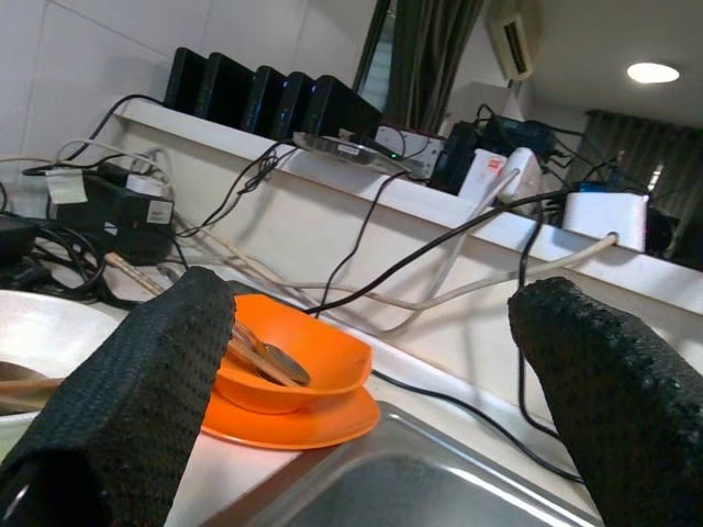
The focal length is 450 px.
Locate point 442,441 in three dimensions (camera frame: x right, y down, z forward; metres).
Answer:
(0.090, 0.182, 0.439)

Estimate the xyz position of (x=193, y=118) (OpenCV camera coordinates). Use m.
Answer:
(-0.247, -0.223, 0.687)

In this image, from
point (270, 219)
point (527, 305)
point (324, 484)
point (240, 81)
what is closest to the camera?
point (527, 305)

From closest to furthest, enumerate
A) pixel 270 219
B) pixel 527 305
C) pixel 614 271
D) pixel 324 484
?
pixel 527 305 → pixel 324 484 → pixel 614 271 → pixel 270 219

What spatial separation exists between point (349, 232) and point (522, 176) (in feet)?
0.722

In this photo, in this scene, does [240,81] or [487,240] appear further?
[240,81]

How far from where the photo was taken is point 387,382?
1.731 feet

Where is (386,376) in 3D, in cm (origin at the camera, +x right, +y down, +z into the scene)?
(4.2, 14.0, 53.3)

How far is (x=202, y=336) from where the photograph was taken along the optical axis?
0.084 meters

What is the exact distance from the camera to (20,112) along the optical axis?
661 millimetres

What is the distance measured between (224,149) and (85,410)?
25.38 inches

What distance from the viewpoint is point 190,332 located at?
78 millimetres

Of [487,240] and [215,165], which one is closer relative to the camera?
[487,240]

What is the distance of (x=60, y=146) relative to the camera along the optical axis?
71.9 centimetres

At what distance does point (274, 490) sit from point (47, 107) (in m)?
0.696

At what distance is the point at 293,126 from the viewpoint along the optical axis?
2.202 ft

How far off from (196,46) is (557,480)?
92.1cm

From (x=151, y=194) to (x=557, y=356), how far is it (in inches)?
26.25

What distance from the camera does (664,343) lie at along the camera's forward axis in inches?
2.71

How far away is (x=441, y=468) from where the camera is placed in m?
0.406

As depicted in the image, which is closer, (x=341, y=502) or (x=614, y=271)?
(x=341, y=502)

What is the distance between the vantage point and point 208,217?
68.1 centimetres

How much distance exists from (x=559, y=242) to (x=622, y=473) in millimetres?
398
